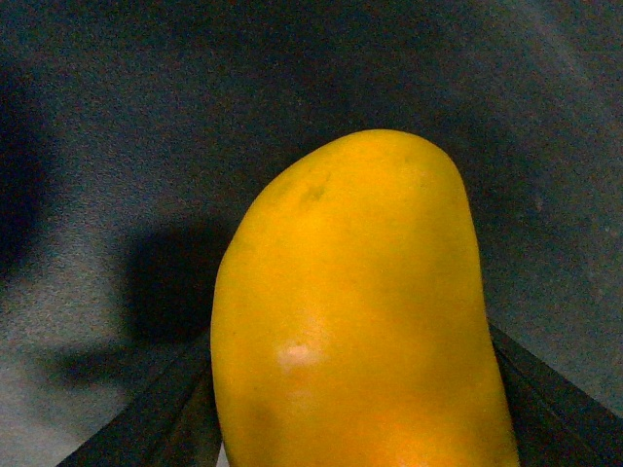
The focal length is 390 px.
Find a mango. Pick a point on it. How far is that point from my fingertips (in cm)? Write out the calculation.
Where the fingertips would meet: at (342, 325), depth ≈ 10.0 cm
Mango: at (360, 322), depth ≈ 6.7 cm
Ahead = object depth - fingertip depth = 6.7 - 10.0 = -3.3 cm
Right of the fingertips ≈ 0.1 cm
Down from the fingertips ≈ -0.8 cm
Distance = √(ahead² + right² + down²) = √((-3.3)² + 0.1² + (-0.8)²) = 3.4 cm
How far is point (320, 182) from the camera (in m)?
0.076
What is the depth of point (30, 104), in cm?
9.1
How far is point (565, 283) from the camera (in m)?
0.142
